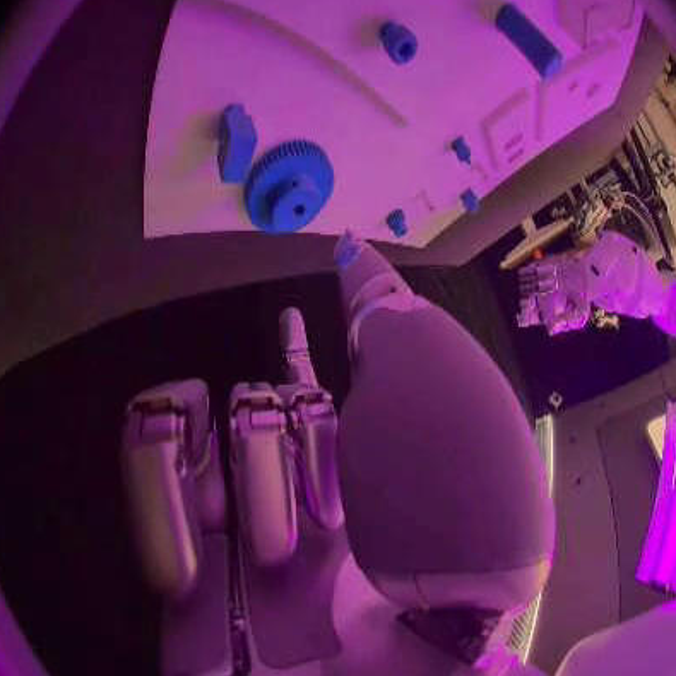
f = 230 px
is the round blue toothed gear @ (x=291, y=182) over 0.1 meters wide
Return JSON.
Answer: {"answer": false}
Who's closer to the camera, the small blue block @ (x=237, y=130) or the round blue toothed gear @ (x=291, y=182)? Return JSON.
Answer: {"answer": "small blue block"}
